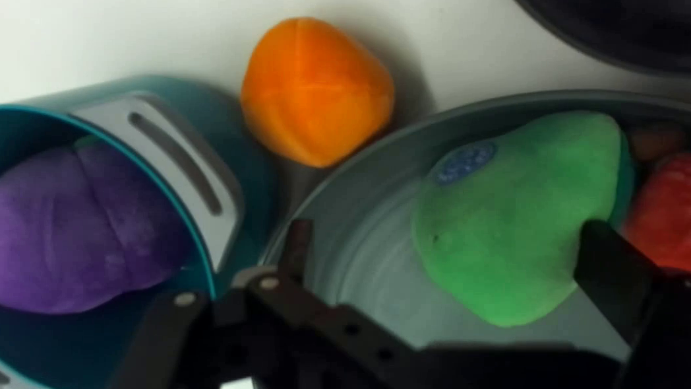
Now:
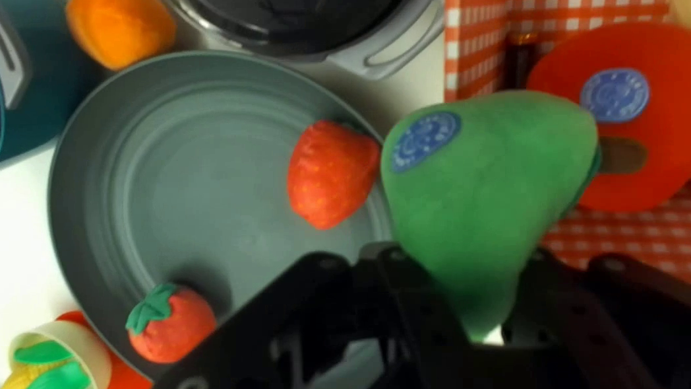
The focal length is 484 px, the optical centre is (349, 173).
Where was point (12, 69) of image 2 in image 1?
[217, 210]
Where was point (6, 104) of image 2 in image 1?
[214, 264]
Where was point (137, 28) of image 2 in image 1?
[365, 96]
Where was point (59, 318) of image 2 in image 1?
out of view
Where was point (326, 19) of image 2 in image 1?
out of view
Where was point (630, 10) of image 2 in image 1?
out of view
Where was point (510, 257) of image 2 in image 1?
on the gripper
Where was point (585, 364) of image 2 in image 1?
on the gripper
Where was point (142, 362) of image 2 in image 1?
out of view
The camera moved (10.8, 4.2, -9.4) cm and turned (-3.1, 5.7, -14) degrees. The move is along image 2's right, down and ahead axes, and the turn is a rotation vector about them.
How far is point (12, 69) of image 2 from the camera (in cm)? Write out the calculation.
Match in image 1: (217, 210)
Lens distortion: small
With the camera's turn undone = (217, 210) rotated by (3.1, -5.7, 14) degrees = (162, 145)
Disparity in x = 162 - 12 = 150 px
Pixels from centre = 162 - 349 = -187 px
Depth = (focal length * move right - pixels from centre * move ahead) / disparity = (484 * 10.8 - (-187) * (-9.4)) / 150 = (5227.2 - 1757.8) / 150 = 3469.4 / 150 = 23.1 cm
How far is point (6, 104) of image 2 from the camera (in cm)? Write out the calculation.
Match in image 1: (214, 264)
Lens distortion: small
With the camera's turn undone = (214, 264) rotated by (3.1, -5.7, 14) degrees = (146, 198)
Disparity in x = 146 - 6 = 140 px
Pixels from centre = 146 - 349 = -203 px
Depth = (focal length * move right - pixels from centre * move ahead) / disparity = (484 * 10.8 - (-203) * (-9.4)) / 140 = (5227.2 - 1908.2) / 140 = 3319 / 140 = 23.7 cm
